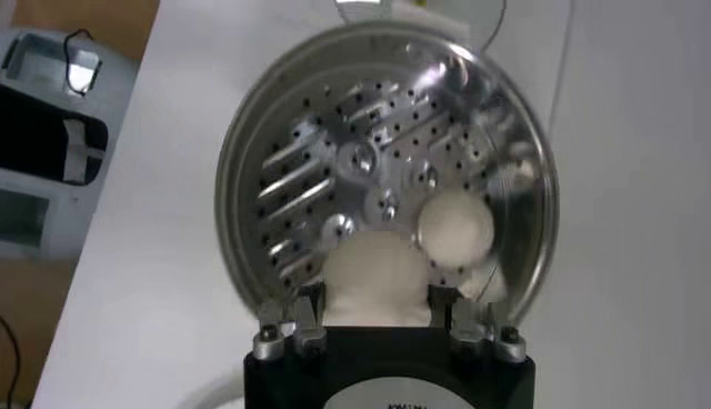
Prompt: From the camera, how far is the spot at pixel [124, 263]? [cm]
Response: 45.1 centimetres

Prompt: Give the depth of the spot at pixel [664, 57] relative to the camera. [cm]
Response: 62.4 centimetres

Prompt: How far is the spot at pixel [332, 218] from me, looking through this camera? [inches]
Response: 14.0 inches

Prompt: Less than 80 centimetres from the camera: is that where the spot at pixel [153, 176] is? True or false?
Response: True

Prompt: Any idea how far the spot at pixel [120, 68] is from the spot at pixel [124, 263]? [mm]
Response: 743 millimetres

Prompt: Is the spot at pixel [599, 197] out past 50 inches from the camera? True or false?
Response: False

